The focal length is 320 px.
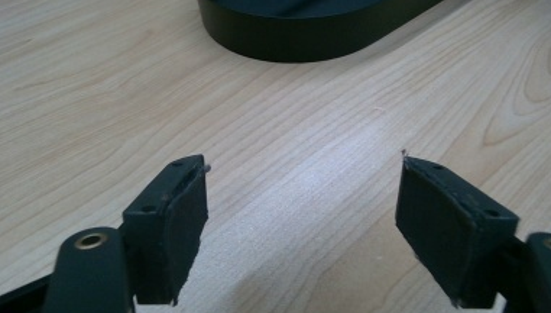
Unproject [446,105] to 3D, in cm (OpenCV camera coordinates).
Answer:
(9.5, -2.8, 17.5)

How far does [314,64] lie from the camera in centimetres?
20.2

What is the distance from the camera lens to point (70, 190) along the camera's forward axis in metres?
0.15

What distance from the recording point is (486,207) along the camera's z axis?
0.227ft

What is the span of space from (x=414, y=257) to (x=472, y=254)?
0.06 m

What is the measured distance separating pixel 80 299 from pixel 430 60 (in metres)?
0.21

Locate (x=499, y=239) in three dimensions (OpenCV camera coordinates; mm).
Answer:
(48, 18, 67)

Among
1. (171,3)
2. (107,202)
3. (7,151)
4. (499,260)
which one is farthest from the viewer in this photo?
(171,3)

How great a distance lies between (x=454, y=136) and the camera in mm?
161

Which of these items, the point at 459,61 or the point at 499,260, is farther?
the point at 459,61

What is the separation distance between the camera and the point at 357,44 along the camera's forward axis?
20.4 cm

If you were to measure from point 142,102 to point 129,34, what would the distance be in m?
0.08

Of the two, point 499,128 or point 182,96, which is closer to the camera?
point 499,128

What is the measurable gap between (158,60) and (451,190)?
0.20 meters

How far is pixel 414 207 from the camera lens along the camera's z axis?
0.09 m

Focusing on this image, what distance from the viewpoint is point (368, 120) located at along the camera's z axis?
171 millimetres

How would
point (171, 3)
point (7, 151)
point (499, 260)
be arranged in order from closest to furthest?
1. point (499, 260)
2. point (7, 151)
3. point (171, 3)

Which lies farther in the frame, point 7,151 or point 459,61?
point 459,61

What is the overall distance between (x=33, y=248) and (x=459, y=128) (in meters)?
0.21

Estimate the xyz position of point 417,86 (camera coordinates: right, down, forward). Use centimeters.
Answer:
(8.3, -4.1, 18.5)

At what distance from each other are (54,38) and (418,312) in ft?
0.97

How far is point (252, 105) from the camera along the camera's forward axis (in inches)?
7.21

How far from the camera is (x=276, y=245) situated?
0.432 feet
